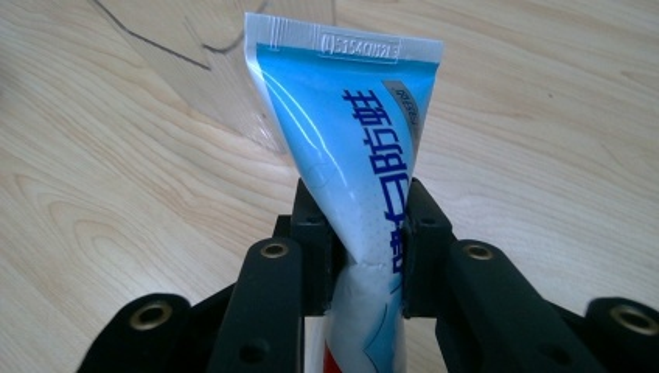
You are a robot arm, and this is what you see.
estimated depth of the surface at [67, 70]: 30.3 cm
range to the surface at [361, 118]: 8.4 cm
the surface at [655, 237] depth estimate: 19.1 cm
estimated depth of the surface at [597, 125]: 22.0 cm
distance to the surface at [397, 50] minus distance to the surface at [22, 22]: -24.3 cm
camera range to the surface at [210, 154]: 24.9 cm
